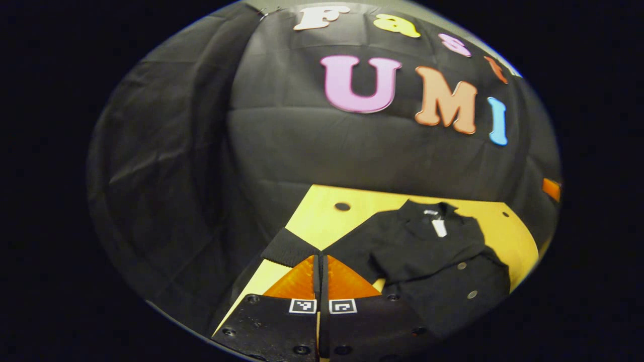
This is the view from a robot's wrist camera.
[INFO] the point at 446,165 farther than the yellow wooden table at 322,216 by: 9.0 cm
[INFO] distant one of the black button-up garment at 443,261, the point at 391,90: the point at 391,90
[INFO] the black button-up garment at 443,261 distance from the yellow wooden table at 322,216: 33.6 cm
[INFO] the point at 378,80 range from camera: 44.9 cm
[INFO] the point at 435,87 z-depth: 37.8 cm
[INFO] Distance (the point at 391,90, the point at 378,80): 6.5 cm
